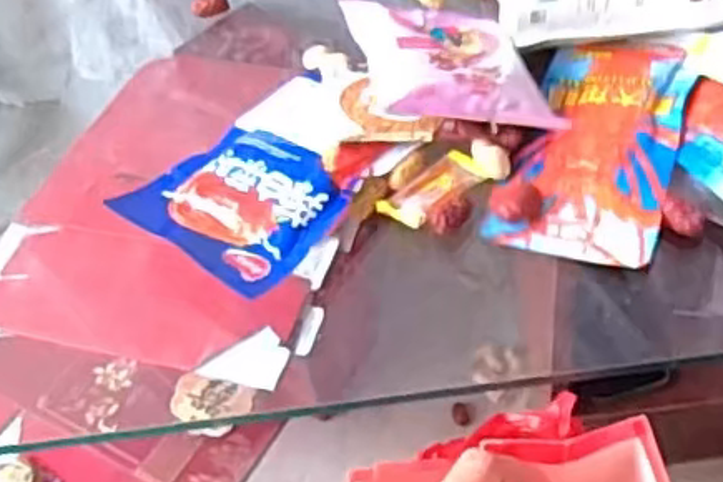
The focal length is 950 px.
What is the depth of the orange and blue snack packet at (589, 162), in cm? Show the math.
Edge pixels: (612, 44), (563, 260)
Actual size: about 13.5 cm
Size in pixels = sqrt((612 - 563)^2 + (260 - 44)^2) = 221 px
Distance = focal length * actual size / size in pixels = 950 * 13.5 / 221 = 58.0 cm
